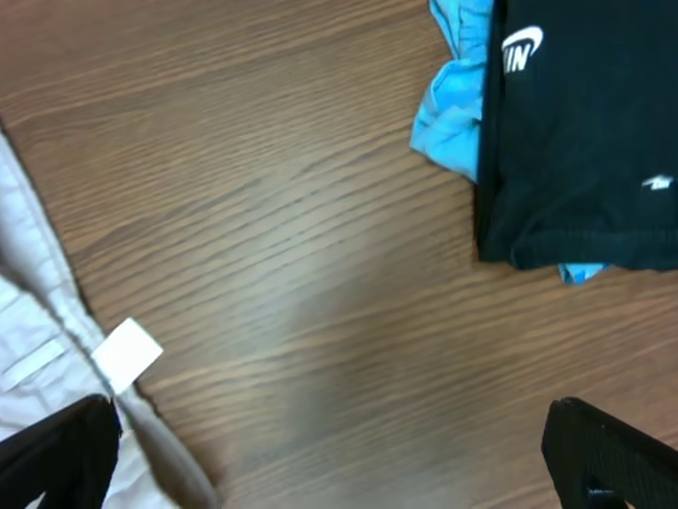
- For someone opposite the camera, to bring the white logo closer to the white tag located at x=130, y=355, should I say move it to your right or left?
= right
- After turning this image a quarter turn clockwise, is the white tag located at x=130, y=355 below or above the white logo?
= above
